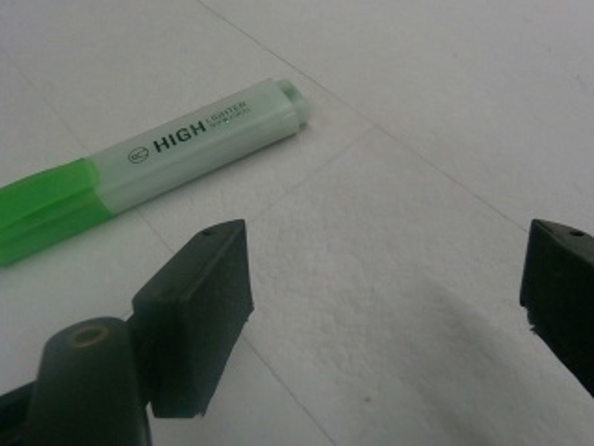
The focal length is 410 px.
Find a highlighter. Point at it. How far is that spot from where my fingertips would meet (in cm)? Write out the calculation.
Where the fingertips would meet: at (381, 246), depth: about 11.2 cm
Highlighter: at (138, 168), depth: about 13.9 cm
Forward = object depth - fingertip depth = 13.9 - 11.2 = 2.7 cm
Right of the fingertips: about -8.2 cm
Down from the fingertips: about -2.5 cm
Distance = sqrt(forward^2 + right^2 + down^2) = sqrt(2.7^2 + (-8.2)^2 + (-2.5)^2) = 9.0 cm
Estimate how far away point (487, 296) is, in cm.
13.0
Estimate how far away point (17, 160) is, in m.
0.16
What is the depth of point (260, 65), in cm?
18.8
